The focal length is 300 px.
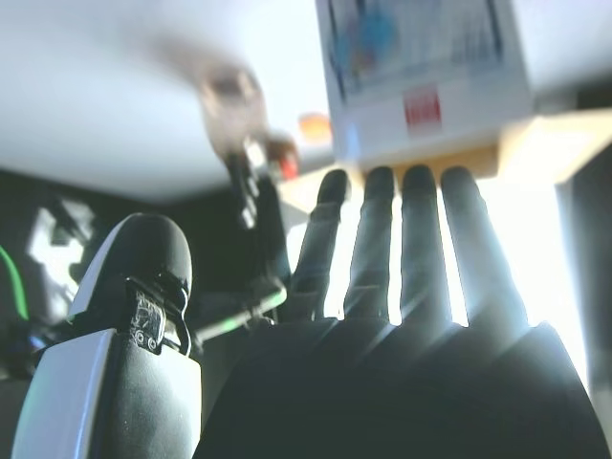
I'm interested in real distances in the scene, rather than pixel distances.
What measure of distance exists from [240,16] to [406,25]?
0.146m

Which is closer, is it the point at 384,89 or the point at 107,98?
the point at 384,89

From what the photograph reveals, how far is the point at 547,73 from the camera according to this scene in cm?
42.3

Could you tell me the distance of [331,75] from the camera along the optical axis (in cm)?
25.3

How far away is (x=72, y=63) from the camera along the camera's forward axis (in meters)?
0.282

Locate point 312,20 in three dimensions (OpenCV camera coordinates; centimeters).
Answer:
(-1.2, -19.9, 27.7)

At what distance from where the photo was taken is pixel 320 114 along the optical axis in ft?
1.503

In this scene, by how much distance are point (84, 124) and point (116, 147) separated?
7.8 centimetres

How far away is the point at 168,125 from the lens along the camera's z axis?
42.9 centimetres

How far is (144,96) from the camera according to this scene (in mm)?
351

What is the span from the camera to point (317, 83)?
37.9 centimetres

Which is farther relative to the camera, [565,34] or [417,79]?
[565,34]

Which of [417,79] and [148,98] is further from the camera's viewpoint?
[148,98]

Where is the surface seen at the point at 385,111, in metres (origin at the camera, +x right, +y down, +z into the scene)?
(0.047, -0.094, 0.234)

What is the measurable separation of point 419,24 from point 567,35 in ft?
0.849

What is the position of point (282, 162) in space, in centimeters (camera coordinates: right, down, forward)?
(-7.9, -12.9, 55.6)

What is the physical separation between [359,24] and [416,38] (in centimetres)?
5.0

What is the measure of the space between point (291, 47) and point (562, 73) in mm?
409

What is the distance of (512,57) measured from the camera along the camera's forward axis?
20.7cm

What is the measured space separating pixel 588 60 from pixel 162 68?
0.557m

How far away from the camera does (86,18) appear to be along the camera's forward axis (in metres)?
0.236
